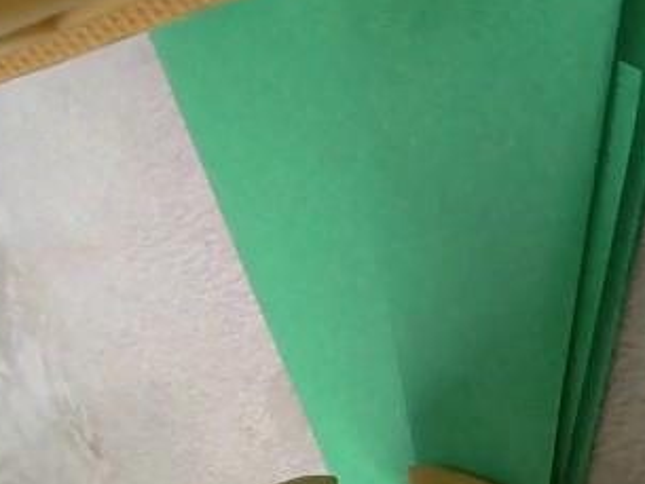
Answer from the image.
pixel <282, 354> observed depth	116 millimeters.
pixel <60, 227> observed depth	175 millimeters.
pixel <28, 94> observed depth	171 millimeters.
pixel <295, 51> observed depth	96 millimeters.
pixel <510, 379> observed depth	82 millimeters.
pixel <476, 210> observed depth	80 millimeters.
